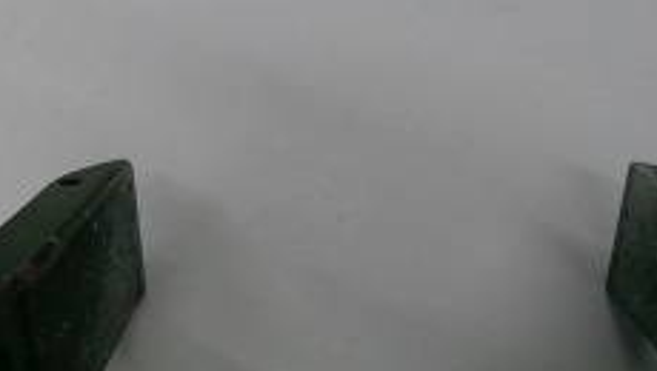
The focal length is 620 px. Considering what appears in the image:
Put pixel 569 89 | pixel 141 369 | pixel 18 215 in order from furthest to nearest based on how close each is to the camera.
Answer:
pixel 569 89, pixel 141 369, pixel 18 215

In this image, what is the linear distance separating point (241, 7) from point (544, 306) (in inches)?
3.23

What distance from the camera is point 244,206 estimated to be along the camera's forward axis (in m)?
0.109

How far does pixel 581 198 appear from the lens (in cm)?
11.1

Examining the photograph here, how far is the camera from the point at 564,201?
0.365ft

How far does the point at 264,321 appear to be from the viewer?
101 millimetres

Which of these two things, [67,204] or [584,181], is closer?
[67,204]

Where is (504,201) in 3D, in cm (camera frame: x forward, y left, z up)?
(11.1, -3.1, -0.3)

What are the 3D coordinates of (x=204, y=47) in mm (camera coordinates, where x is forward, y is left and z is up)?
(123, 25, 28)

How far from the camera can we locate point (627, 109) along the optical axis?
0.393 ft

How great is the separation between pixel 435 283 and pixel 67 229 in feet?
0.196

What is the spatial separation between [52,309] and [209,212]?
0.149 ft

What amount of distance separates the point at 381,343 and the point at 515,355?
2.2 cm

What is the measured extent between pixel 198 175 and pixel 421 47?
51 mm

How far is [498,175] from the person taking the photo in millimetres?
113

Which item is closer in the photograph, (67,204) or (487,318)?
(67,204)

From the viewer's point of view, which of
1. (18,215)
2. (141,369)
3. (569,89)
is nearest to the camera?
(18,215)

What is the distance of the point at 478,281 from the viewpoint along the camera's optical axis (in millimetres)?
104

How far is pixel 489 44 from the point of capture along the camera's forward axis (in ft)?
0.411

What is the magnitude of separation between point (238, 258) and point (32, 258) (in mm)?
45

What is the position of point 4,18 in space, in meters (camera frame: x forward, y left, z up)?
(0.125, 0.066, 0.034)

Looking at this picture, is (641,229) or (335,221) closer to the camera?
(641,229)

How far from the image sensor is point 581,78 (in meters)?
0.123
